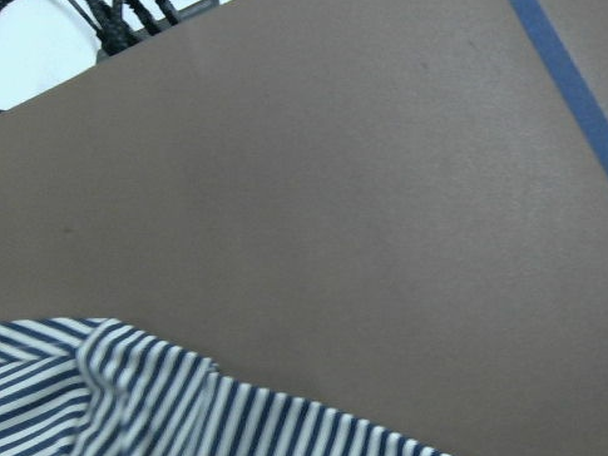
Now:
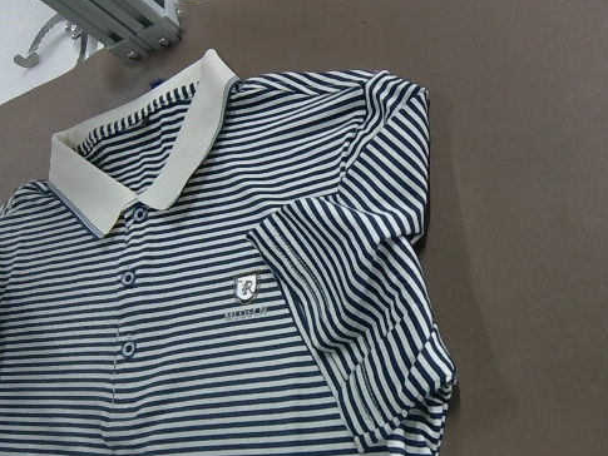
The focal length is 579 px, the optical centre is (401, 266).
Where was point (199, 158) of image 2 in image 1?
out of view
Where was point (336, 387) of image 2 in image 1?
out of view
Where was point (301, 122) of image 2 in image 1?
out of view
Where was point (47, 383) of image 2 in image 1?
out of view
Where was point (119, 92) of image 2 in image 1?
out of view
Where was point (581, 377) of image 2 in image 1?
out of view
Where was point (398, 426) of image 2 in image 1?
out of view
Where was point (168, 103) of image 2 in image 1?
out of view
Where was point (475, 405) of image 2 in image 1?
out of view
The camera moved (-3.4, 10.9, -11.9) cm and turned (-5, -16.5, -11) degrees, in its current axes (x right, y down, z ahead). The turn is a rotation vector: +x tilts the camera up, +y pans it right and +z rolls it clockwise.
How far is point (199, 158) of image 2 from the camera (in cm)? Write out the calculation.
Match in image 1: out of view, so can't triangulate
Depth ≈ 41.1 cm
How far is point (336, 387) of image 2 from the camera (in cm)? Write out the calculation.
Match in image 1: out of view, so can't triangulate
Depth ≈ 32.4 cm
